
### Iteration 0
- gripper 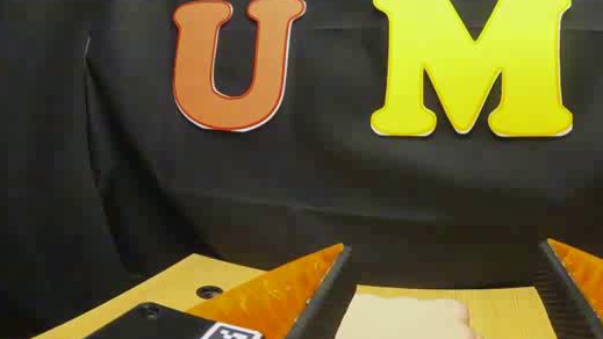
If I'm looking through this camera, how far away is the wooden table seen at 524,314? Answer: 49.7 cm
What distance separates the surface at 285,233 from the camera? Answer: 70.7 cm
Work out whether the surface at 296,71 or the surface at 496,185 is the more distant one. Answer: the surface at 296,71

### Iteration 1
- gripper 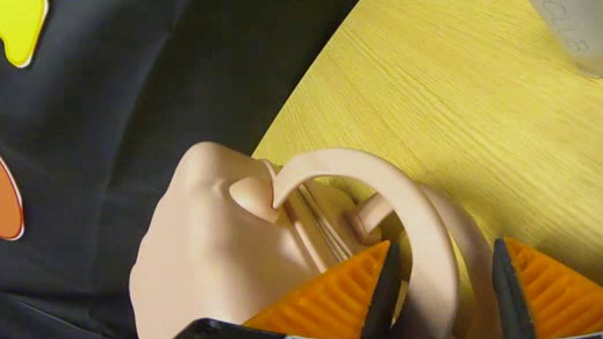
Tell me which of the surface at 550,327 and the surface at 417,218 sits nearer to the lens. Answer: the surface at 550,327
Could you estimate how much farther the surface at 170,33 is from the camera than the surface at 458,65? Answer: 13.0 cm
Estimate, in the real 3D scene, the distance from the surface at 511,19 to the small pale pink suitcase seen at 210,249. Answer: 25.3 cm
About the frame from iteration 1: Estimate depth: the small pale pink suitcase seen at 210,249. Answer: 16.4 cm
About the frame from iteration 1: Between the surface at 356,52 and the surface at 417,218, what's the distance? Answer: 29.7 cm
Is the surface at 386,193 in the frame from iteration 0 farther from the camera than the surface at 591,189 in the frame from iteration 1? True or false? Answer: true
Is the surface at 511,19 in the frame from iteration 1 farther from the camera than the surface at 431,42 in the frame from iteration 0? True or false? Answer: false
